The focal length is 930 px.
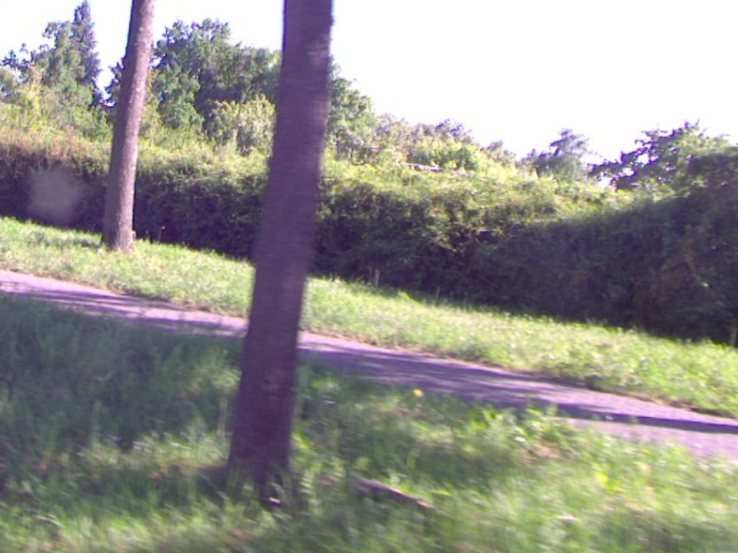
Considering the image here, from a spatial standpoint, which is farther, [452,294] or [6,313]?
[452,294]

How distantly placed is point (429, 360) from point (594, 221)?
7473 mm

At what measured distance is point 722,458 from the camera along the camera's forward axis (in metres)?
5.95

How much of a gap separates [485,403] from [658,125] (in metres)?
46.8

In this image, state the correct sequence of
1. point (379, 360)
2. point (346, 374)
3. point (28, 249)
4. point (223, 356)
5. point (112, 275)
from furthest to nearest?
point (28, 249)
point (112, 275)
point (379, 360)
point (346, 374)
point (223, 356)

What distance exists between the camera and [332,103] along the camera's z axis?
12.7 feet

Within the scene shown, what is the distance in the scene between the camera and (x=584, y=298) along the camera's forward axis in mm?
14787

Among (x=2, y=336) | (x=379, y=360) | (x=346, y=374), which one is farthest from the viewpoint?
(x=379, y=360)

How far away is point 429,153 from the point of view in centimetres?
3079

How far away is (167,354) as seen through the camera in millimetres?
6180

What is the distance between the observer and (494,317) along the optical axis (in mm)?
13112

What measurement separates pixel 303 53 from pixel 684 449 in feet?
11.4

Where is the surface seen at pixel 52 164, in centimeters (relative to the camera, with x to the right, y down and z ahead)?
(-744, -253, 2095)

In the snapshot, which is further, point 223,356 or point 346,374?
point 346,374

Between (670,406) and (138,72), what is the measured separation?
7.97 metres

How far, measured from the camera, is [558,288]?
49.2 ft

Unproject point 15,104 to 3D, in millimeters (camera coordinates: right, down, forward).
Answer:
(-16608, -7790, 41223)

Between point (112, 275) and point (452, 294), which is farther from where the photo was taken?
point (452, 294)

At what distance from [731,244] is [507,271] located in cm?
304

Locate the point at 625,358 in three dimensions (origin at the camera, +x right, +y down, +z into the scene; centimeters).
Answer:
(252, 78, 1037)

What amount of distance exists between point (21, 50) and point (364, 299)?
54552mm

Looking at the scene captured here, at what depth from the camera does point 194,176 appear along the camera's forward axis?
18671 millimetres

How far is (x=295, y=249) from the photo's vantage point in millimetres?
3811
